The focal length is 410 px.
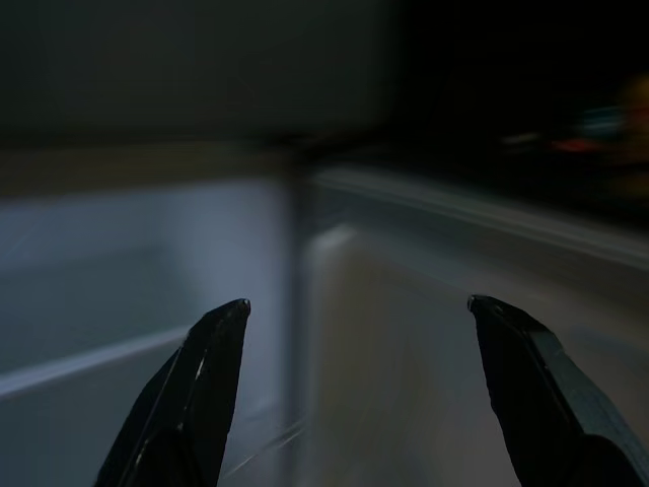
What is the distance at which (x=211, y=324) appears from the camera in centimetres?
9.3

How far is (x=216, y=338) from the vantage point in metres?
0.088

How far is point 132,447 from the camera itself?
6.4cm

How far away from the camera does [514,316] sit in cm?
9.4

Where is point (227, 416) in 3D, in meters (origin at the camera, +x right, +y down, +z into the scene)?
(-0.022, 0.040, 0.093)

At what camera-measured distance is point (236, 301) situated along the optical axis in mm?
108

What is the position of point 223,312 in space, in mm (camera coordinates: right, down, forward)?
(-24, 18, 99)

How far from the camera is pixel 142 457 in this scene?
64mm

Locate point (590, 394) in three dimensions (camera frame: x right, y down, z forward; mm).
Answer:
(47, 27, 72)

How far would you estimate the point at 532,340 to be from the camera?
8.3 cm

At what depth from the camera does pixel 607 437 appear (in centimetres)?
6.4

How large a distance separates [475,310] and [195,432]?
7.3 centimetres

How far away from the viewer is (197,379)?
0.077 meters
